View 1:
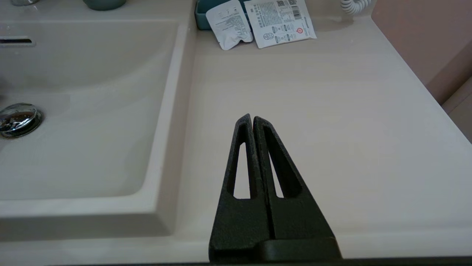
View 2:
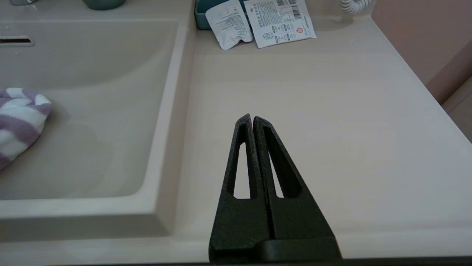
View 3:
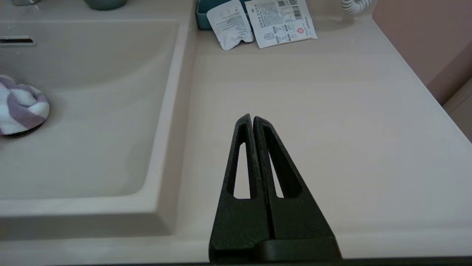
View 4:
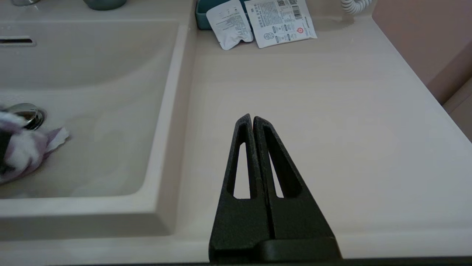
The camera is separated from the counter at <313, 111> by three hundred thirty-two millimetres.
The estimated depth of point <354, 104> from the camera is three hundred thirty-eight millimetres.
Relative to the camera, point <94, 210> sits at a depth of two hundred one millimetres.
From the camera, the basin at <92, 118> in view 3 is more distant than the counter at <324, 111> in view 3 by sixty-six millimetres.
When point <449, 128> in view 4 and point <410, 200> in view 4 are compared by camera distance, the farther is point <449, 128> in view 4.
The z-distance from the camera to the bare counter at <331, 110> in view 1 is three hundred thirty-three millimetres.
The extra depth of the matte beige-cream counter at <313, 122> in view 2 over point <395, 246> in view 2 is ninety-seven millimetres.
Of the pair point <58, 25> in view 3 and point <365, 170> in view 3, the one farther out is point <58, 25> in view 3.
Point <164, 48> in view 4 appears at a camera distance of four hundred four millimetres.
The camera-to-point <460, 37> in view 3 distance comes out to five hundred fifty-six millimetres.
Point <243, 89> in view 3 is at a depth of three hundred sixty-three millimetres.
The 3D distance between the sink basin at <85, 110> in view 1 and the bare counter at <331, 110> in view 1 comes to four hundred eight millimetres.
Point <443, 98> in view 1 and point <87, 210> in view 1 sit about nine hundred forty-one millimetres from each other.
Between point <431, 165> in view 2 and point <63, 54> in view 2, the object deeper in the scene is point <63, 54> in view 2.
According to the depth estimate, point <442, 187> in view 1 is two hundred sixty-one millimetres from the camera.
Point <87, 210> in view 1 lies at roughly two hundred one millimetres from the camera.
